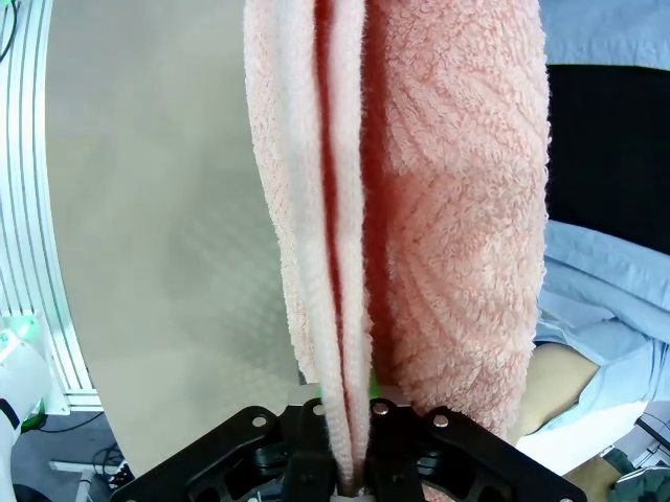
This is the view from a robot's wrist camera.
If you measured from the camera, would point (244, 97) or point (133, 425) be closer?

Should be point (244, 97).

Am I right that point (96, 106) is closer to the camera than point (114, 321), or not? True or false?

True

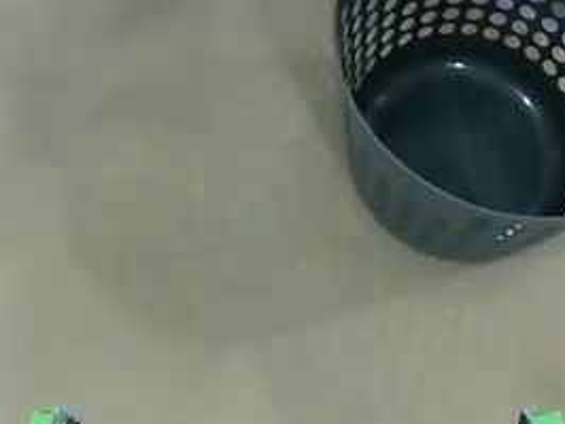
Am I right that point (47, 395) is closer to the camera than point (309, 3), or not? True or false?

True

